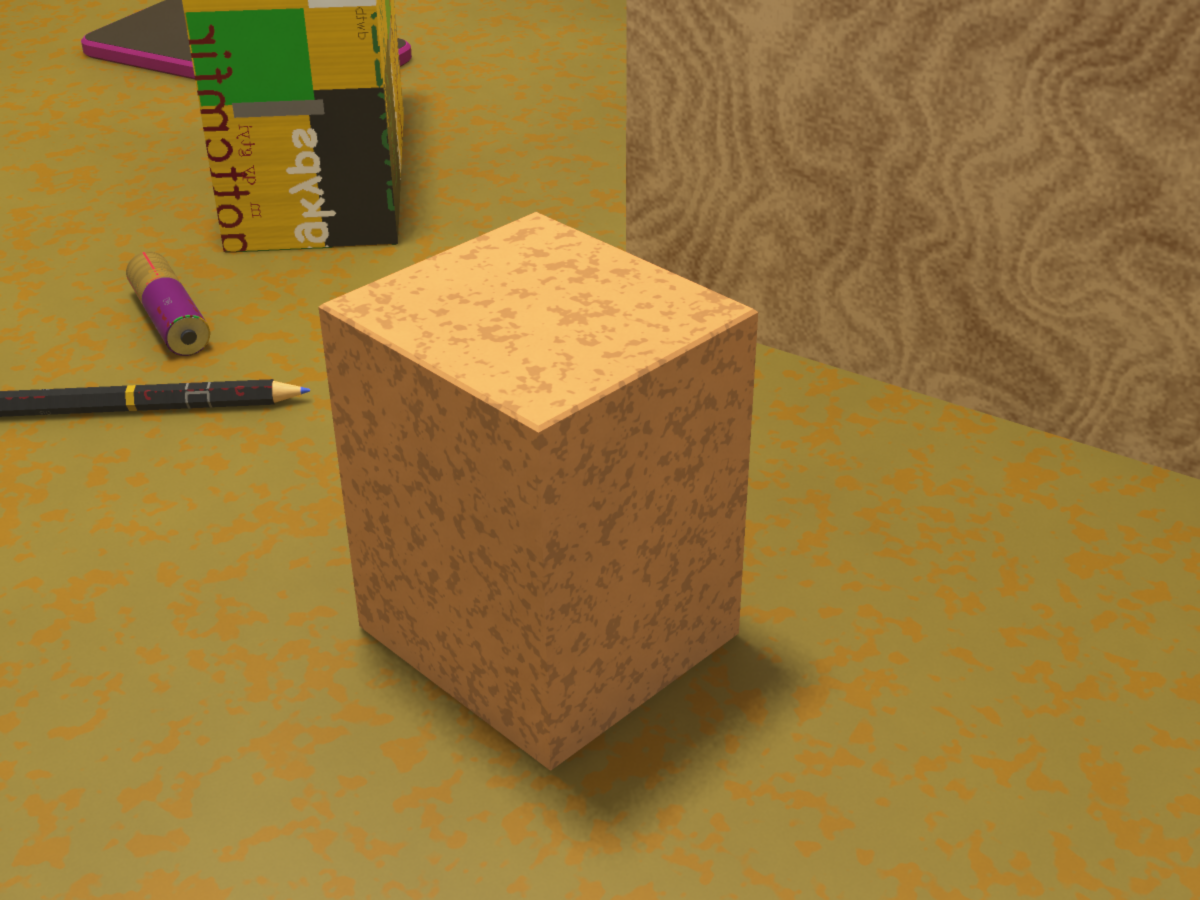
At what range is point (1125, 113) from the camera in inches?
15.00

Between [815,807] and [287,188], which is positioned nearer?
[815,807]

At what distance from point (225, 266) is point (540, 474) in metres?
0.28

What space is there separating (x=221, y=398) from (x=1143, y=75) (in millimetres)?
269

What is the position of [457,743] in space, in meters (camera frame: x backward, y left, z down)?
(-0.338, 0.032, 0.066)

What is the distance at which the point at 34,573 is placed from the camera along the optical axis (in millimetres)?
389

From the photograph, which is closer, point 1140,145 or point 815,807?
point 815,807

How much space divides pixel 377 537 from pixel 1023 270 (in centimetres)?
19.6

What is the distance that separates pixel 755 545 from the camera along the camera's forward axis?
1.300 ft

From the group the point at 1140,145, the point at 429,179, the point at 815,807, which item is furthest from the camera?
the point at 429,179

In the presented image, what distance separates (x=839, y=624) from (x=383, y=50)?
10.52 inches

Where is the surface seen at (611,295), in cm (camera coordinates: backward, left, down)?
(-32.1, -0.2, -3.3)

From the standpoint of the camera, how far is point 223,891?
1.000 feet

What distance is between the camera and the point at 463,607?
0.33m

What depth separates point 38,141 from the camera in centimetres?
61.8

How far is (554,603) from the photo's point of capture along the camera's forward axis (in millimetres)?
305

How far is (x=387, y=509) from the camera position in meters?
0.33

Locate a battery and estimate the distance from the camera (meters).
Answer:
[168,304], 0.476 meters
